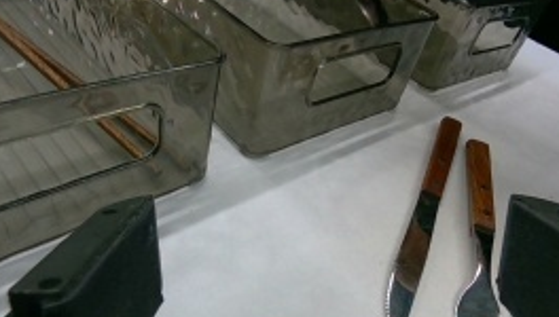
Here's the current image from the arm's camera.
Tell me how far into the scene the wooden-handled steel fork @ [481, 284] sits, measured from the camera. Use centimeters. 23.6
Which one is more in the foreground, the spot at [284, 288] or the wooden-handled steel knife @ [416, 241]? spot at [284, 288]
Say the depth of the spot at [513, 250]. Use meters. 0.092
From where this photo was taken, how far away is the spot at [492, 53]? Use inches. 16.5
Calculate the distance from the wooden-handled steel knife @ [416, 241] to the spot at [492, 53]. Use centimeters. 25.1
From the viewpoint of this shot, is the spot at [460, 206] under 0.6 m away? yep
